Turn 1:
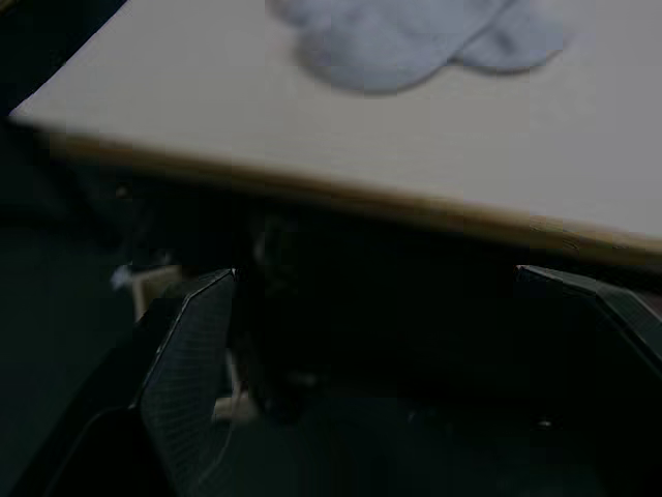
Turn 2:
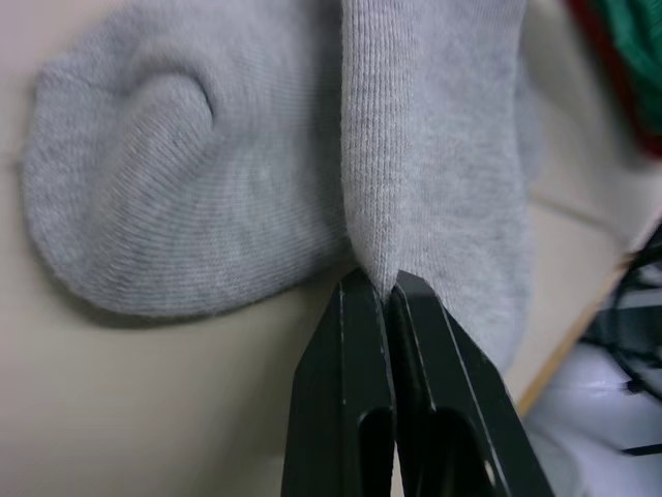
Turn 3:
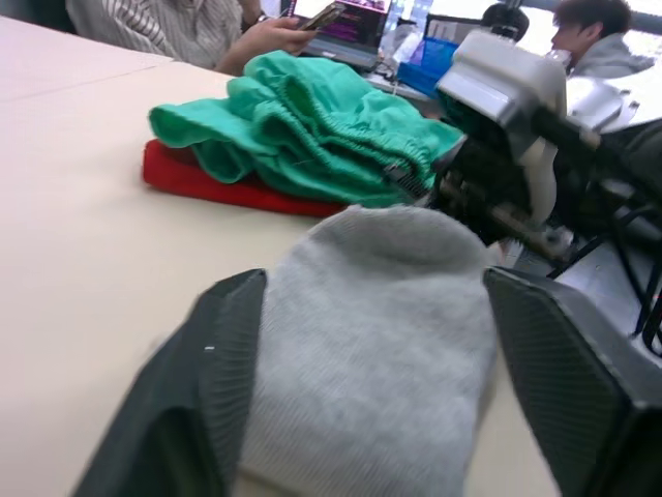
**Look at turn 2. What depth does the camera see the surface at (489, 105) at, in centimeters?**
14.0cm

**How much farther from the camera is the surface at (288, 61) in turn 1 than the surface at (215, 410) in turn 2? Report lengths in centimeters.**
16.7cm

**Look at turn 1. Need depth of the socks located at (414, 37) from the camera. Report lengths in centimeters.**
24.7cm

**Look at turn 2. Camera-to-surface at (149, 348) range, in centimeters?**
7.6cm

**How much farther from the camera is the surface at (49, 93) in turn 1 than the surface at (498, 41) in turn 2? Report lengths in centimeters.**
9.5cm

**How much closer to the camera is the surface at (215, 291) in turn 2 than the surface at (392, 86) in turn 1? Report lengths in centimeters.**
14.4cm

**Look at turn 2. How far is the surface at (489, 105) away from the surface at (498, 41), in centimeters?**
2.6cm

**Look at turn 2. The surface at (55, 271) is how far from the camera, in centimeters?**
6.9cm

